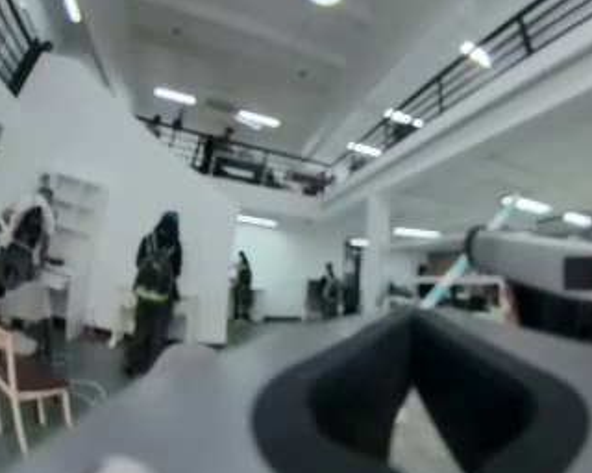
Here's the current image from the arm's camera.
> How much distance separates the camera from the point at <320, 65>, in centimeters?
601.3 cm
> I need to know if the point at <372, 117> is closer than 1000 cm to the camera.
Yes
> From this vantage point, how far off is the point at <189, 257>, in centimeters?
404.6 cm
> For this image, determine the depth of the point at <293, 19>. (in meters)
4.866 m
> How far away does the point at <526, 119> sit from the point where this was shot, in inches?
59.8 in
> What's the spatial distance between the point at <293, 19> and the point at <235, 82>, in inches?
115.0 in
